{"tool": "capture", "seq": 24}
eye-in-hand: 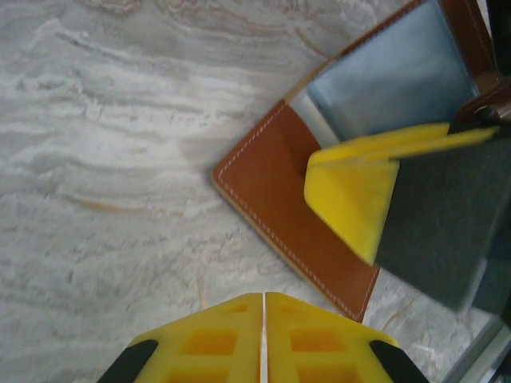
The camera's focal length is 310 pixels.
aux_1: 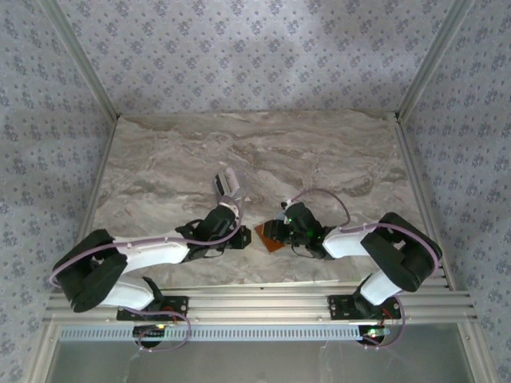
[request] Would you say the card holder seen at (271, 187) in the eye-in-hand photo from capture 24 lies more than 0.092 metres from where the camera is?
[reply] yes
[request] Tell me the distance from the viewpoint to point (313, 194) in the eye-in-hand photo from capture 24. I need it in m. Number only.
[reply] 0.126
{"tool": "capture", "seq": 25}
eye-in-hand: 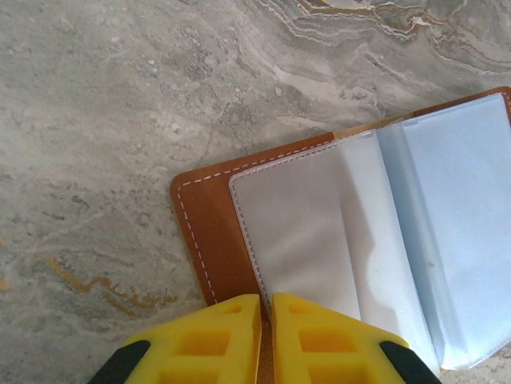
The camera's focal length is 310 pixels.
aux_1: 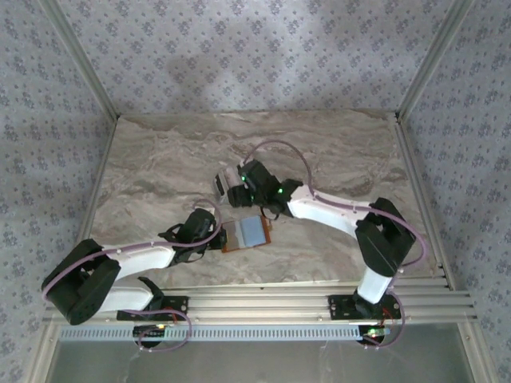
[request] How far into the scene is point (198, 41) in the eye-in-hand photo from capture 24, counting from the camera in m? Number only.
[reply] 0.133
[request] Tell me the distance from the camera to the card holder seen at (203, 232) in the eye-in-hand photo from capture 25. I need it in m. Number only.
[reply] 0.091
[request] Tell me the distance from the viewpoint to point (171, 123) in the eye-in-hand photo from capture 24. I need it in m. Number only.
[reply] 0.124
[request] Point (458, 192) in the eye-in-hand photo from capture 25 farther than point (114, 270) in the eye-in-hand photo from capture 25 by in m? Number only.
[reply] 0.036
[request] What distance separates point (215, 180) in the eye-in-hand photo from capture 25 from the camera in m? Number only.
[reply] 0.093
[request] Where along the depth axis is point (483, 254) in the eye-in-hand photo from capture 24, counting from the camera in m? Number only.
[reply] 0.096
